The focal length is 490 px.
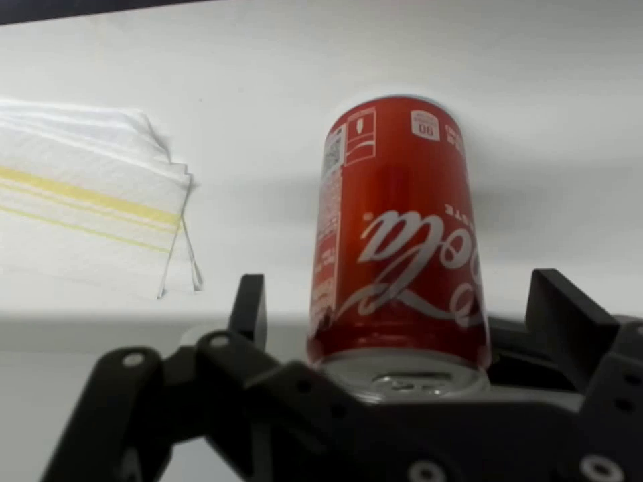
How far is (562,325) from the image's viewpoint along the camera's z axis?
0.143 metres

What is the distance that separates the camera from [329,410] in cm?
8.5

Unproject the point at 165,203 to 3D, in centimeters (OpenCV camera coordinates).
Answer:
(-8.2, -1.9, 25.3)

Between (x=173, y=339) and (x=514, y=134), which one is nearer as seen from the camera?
(x=514, y=134)

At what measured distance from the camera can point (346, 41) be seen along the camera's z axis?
0.170 metres

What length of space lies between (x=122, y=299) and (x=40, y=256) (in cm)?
6.7

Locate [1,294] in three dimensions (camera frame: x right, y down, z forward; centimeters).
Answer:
(-24.3, 4.1, 36.3)

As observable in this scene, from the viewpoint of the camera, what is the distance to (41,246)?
297 mm

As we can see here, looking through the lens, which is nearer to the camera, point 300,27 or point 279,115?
point 300,27

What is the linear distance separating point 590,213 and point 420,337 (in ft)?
0.486

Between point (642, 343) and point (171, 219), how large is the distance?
0.718ft

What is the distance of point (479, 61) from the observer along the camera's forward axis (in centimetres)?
17.4

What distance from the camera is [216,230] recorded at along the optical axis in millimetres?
271

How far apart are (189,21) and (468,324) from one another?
0.136m

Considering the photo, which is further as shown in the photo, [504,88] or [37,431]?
[37,431]

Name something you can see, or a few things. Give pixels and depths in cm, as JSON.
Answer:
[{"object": "red can", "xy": [397, 227], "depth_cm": 15.6}]

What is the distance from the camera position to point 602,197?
23.0cm

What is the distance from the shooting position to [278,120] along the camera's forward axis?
0.661 ft
